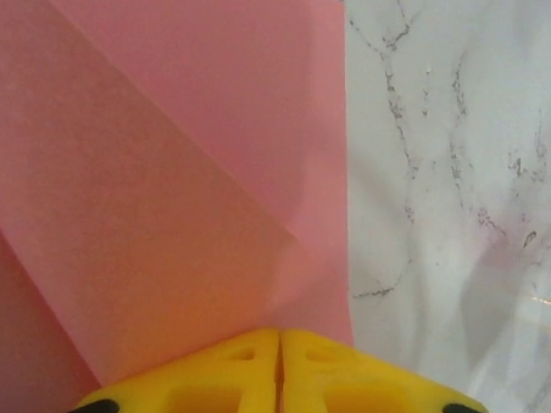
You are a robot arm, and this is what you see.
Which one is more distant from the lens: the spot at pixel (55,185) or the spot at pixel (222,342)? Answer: the spot at pixel (222,342)
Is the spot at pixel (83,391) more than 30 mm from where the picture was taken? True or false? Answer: true
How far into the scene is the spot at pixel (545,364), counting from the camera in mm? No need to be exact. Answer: 270 mm
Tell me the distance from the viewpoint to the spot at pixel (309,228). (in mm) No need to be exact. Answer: 99 mm
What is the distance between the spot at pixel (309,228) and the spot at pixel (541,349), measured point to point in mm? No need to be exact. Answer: 222 mm
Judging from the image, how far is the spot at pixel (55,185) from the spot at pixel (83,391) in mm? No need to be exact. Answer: 31 mm
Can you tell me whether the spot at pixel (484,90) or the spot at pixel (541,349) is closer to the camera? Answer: the spot at pixel (484,90)
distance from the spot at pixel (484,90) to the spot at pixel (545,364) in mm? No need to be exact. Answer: 196 mm
